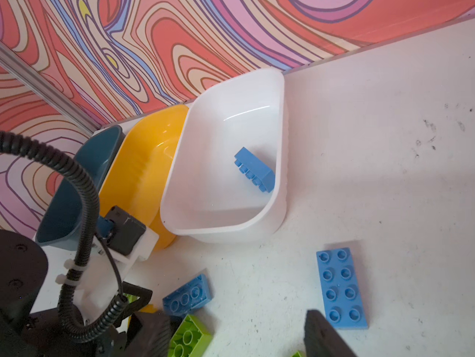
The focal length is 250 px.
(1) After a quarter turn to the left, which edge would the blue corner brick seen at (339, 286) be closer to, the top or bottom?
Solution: top
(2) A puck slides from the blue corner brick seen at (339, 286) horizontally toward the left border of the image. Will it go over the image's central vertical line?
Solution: yes
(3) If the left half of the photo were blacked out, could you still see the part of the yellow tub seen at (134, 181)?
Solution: no
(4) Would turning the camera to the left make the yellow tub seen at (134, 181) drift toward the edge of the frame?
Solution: no
